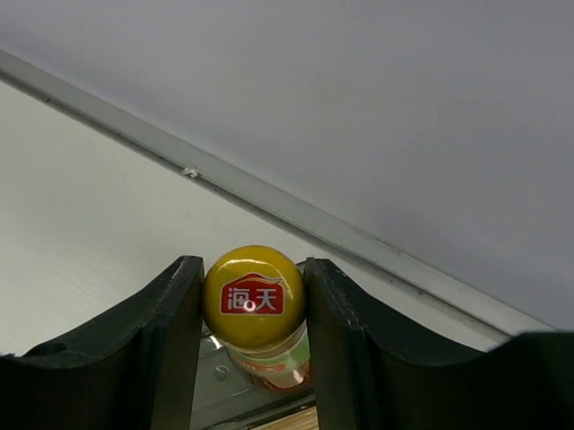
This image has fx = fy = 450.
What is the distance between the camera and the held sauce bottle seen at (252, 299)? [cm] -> roughly 13.0 cm
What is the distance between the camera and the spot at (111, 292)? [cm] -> roughly 33.6 cm
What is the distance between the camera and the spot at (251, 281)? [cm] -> roughly 13.2 cm
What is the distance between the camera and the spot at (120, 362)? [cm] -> roughly 6.1 cm
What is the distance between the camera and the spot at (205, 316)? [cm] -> roughly 13.2 cm
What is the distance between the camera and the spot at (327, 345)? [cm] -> roughly 10.0 cm
